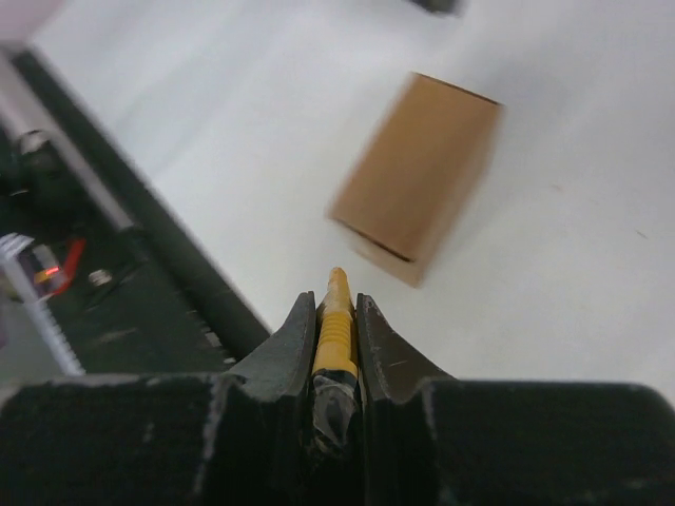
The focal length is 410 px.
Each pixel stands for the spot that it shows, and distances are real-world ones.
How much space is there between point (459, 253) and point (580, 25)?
22.7 centimetres

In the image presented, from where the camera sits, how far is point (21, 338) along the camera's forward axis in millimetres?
412

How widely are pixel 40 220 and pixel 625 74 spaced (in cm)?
51.9

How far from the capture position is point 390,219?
0.801 ft

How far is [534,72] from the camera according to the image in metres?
0.352

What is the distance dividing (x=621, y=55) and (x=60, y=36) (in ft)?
2.003

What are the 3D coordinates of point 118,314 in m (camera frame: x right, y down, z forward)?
(-0.211, 0.055, 0.387)

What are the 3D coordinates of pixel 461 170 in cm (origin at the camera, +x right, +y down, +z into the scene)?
(7.0, -5.0, 24.2)

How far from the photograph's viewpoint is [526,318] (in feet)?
1.012

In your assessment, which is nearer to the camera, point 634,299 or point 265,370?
point 265,370

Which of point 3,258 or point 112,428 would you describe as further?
point 3,258

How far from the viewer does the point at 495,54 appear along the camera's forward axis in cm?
36.4

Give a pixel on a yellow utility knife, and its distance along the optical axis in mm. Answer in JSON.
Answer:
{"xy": [335, 327], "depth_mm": 108}

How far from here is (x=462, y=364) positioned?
31.1 centimetres

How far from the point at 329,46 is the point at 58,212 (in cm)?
30.5

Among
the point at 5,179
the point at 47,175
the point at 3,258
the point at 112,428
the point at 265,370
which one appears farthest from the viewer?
the point at 3,258

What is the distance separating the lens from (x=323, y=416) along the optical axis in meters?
0.078

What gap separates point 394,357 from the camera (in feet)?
0.285
